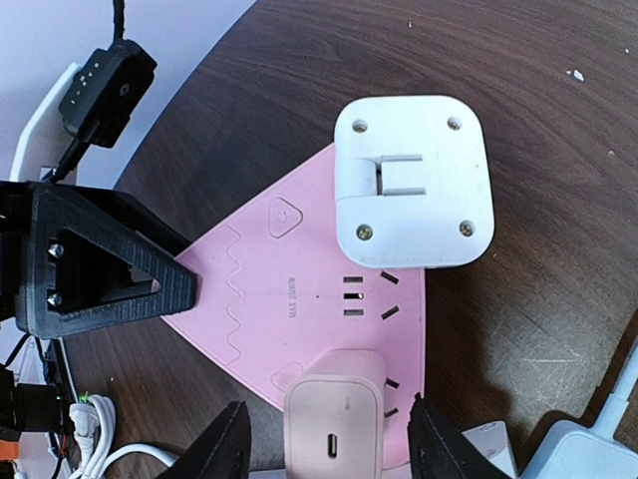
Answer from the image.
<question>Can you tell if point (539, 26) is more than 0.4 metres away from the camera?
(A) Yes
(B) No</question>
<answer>B</answer>
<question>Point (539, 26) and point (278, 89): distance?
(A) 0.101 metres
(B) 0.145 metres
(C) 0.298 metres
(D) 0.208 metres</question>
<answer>D</answer>
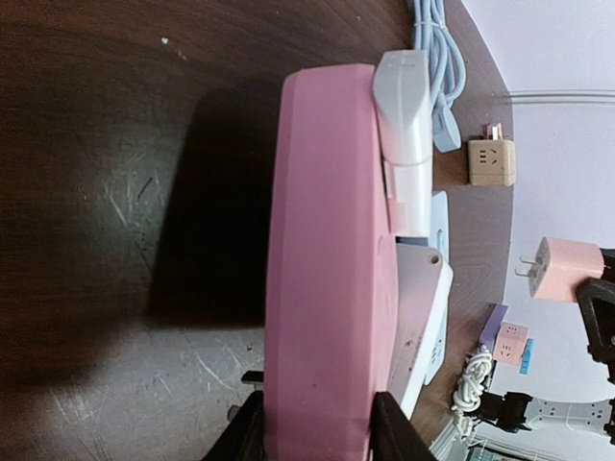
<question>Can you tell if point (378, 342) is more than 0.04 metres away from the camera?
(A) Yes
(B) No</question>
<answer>A</answer>
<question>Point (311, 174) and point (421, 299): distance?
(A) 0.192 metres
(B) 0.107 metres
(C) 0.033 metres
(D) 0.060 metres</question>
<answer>B</answer>
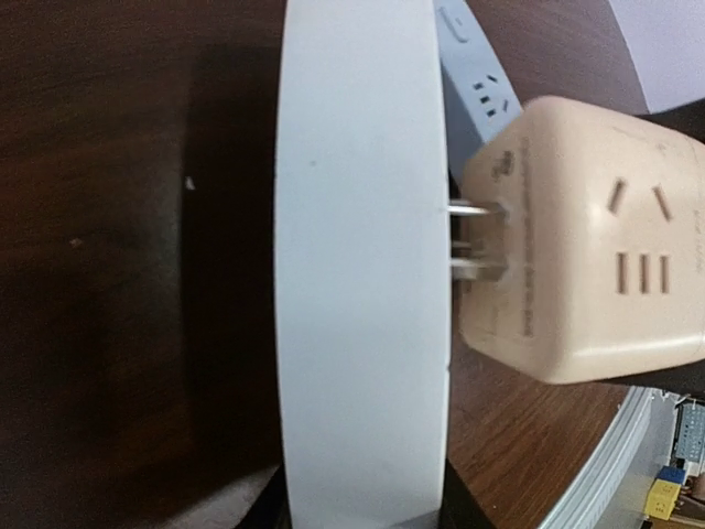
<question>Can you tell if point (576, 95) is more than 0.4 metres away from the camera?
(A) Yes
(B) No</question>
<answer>B</answer>
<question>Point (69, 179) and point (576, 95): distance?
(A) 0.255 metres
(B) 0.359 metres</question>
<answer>B</answer>
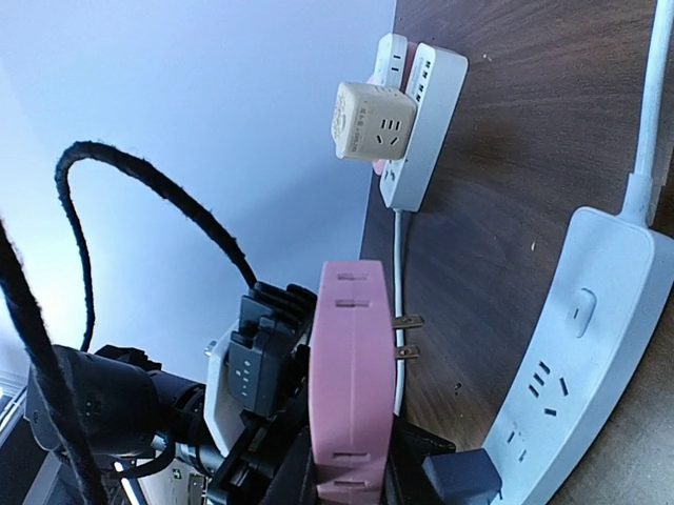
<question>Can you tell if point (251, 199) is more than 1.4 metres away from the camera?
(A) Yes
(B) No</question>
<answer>B</answer>
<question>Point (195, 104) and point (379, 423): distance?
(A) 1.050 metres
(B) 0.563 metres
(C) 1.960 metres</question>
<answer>B</answer>
